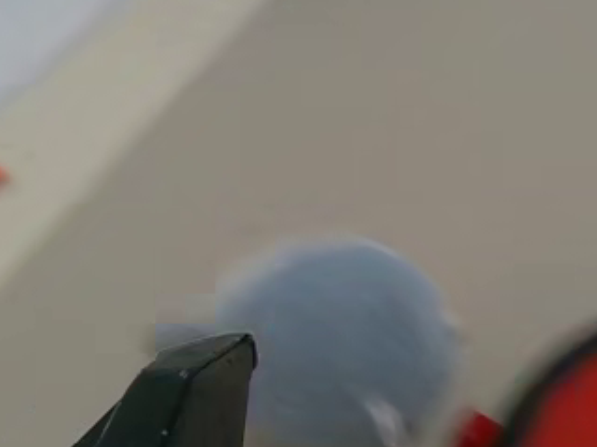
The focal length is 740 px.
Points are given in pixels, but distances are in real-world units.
> Give me the direct distance from pixel column 85, row 442 to pixel column 189, row 414. Use a full sentence.
Between pixel column 85, row 442 and pixel column 189, row 414, the distance is 10 mm.
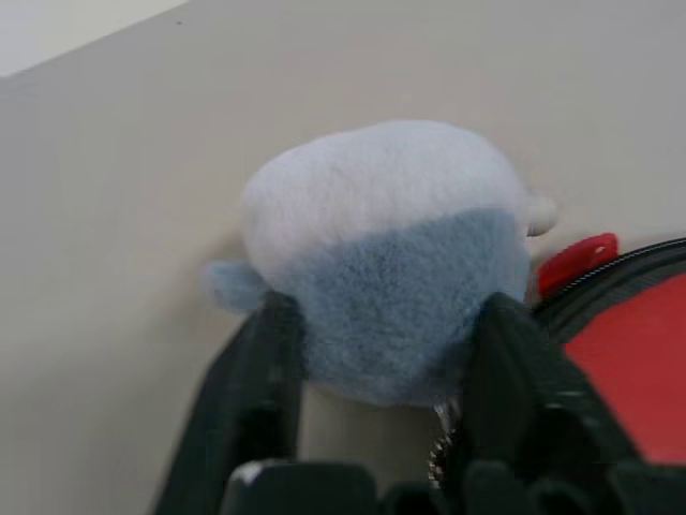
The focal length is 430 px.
> Give me the direct distance from pixel column 634, row 341 to pixel column 403, row 311. Use a full sentence.
Between pixel column 634, row 341 and pixel column 403, row 311, the distance is 74 mm.
